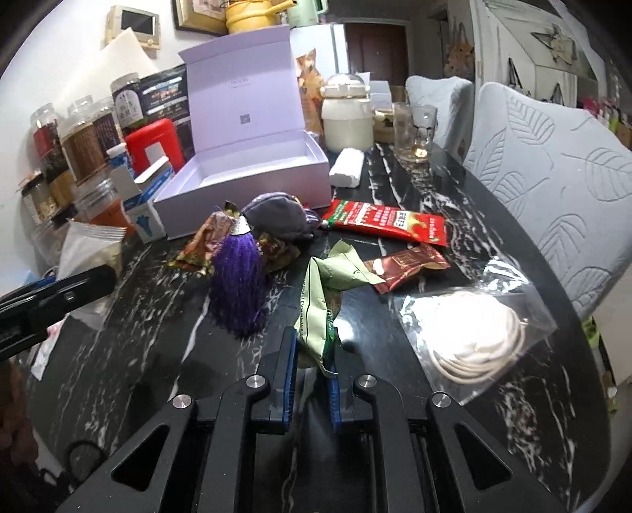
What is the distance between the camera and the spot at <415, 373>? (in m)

0.135

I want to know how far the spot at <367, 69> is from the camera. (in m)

2.715

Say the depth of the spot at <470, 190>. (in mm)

307

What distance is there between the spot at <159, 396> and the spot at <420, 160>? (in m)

0.503

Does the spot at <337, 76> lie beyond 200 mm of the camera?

yes

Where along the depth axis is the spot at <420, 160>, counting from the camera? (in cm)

39.0

